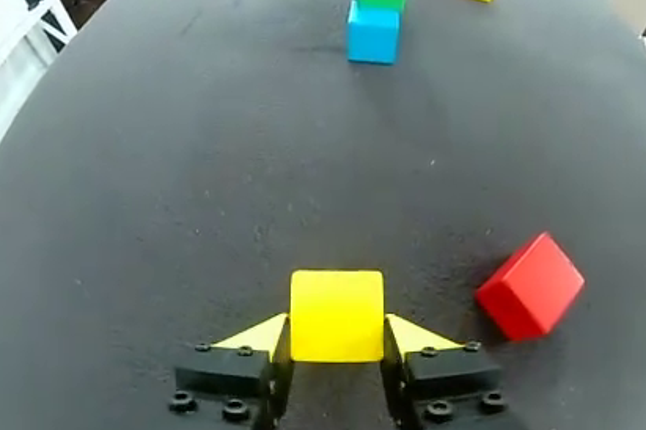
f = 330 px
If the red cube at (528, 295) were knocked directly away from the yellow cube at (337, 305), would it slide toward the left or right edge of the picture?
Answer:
Right.
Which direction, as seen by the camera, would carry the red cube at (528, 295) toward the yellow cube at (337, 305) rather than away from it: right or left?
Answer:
Left.
